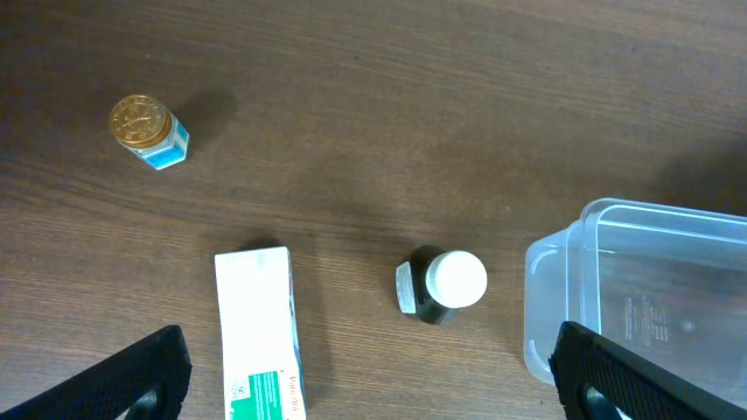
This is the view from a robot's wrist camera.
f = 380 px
fingers to the small gold-capped jar near <146, 128> forward along the gripper's axis: 7.6 inches.
the dark bottle near <441, 278> lateral side vs the fingertips: Right.
the small gold-capped jar near <146, 128> in-plane fingertip correction: 6.3 inches to the left, 0.3 inches up.
fingertip approach distance the dark bottle near <441, 278>: 3.7 inches.
